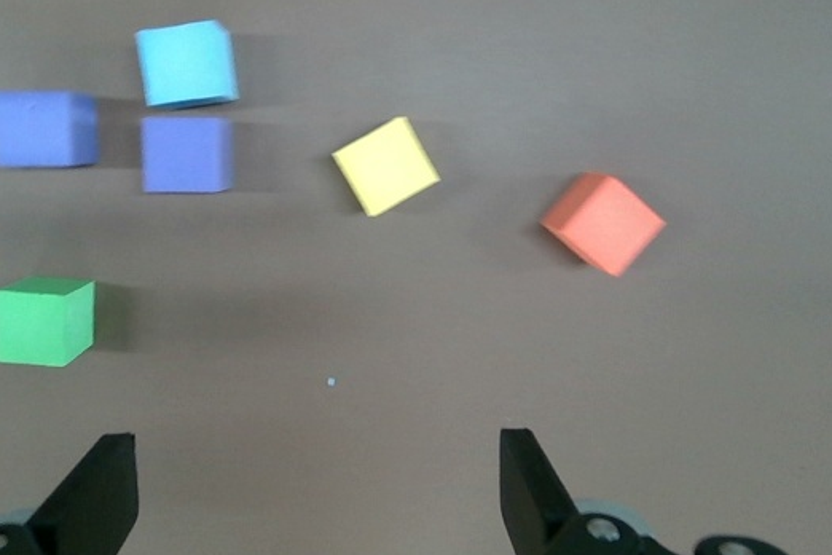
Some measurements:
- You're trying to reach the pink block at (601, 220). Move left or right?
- Right
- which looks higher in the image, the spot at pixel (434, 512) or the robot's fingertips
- The robot's fingertips
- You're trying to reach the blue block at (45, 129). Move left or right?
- Left
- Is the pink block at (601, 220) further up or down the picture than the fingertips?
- Up
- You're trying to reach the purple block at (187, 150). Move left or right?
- Left
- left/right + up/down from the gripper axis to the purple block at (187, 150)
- Left: 0.125 m; up: 0.073 m
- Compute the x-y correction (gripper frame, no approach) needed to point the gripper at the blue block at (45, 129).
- Left: 0.239 m; up: 0.090 m
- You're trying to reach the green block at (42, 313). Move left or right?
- Left
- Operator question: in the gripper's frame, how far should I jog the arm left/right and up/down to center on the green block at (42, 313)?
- Left: 0.249 m; down: 0.061 m
